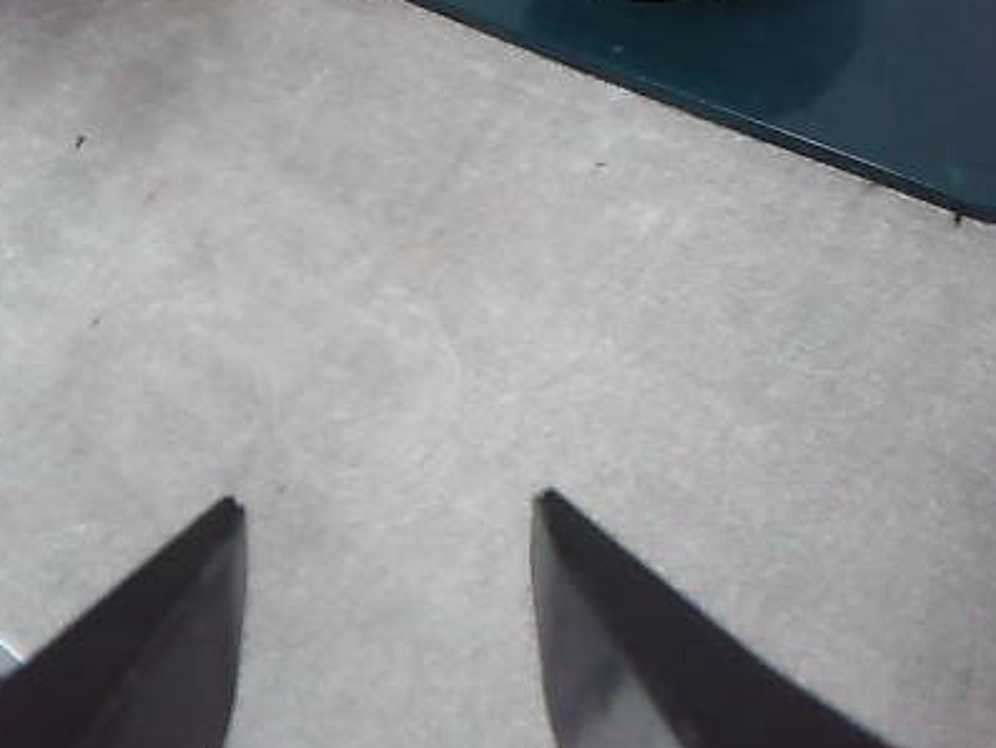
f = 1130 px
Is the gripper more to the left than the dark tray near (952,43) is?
yes
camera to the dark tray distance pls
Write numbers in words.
thirty-four centimetres
